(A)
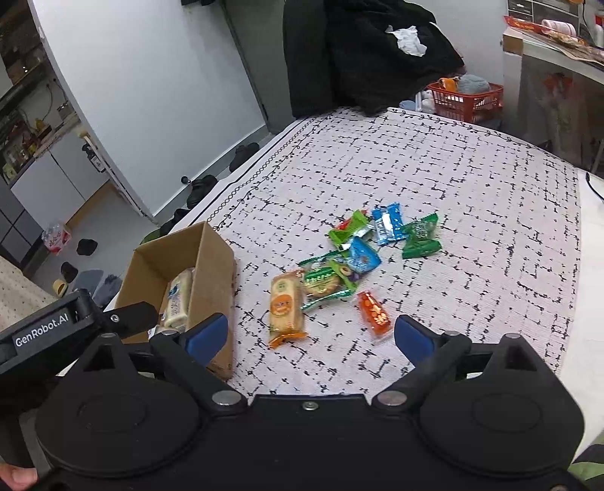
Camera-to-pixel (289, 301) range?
Looks like 34.1 centimetres.
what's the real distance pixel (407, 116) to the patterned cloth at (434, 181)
Roughly 22.3 centimetres in a straight line.
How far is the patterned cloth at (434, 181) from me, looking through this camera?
Around 42.9 centimetres.
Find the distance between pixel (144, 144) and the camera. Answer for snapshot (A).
Estimated at 116.4 centimetres.
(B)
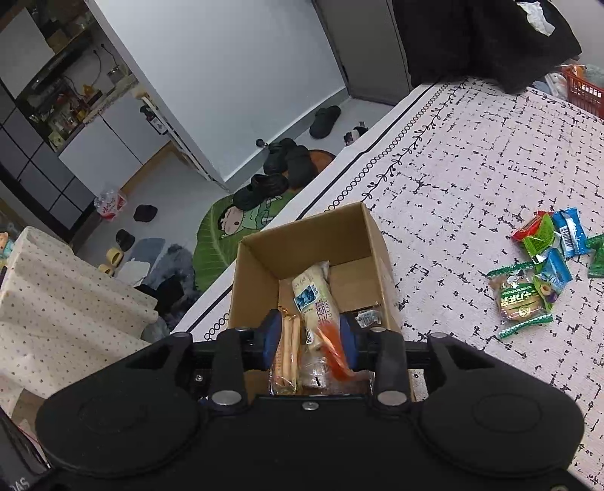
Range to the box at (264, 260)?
That's 35.3 centimetres.
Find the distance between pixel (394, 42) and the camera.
Looks like 98.6 centimetres.
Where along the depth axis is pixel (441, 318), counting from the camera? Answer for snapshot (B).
Depth: 27.6 centimetres.
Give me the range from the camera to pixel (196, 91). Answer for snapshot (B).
101.6 centimetres from the camera.
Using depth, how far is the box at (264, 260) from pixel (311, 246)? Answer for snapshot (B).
About 6.4 centimetres, straight-line.
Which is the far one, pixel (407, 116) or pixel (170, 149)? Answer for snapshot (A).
Pixel (170, 149) is further away.
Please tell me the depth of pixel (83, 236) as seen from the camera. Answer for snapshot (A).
It's roughly 165.1 centimetres from the lens.
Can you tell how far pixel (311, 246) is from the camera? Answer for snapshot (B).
Looks like 33.5 centimetres.
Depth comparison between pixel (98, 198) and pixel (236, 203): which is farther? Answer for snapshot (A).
Pixel (98, 198) sits farther back.
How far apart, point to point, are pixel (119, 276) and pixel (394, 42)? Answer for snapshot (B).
That's roughly 188.0 centimetres.
